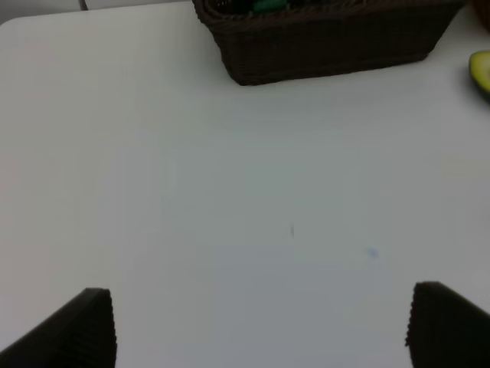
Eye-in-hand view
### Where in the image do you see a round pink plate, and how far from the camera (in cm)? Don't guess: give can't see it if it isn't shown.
can't see it

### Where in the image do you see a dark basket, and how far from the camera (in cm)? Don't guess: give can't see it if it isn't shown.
(321, 46), 50 centimeters

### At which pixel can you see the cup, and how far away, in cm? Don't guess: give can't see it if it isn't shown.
can't see it

